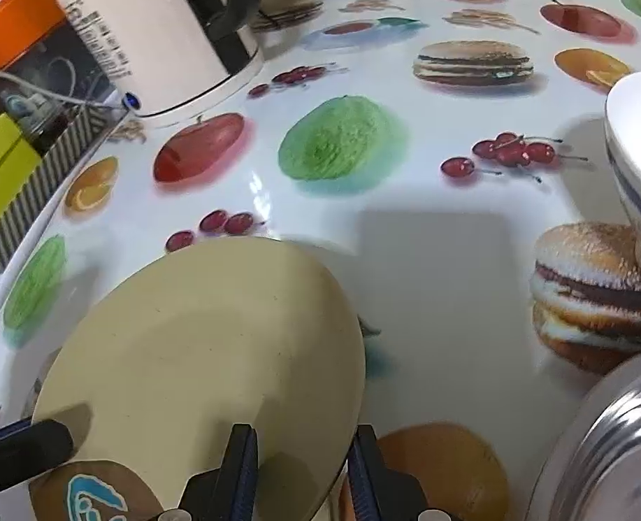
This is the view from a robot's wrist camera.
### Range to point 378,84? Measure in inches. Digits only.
12.2

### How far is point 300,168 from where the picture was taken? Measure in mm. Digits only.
272

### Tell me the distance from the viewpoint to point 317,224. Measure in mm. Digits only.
238

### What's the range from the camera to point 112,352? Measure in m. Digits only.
0.164

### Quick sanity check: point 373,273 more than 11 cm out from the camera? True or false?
true

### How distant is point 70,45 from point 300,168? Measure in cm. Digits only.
43.3

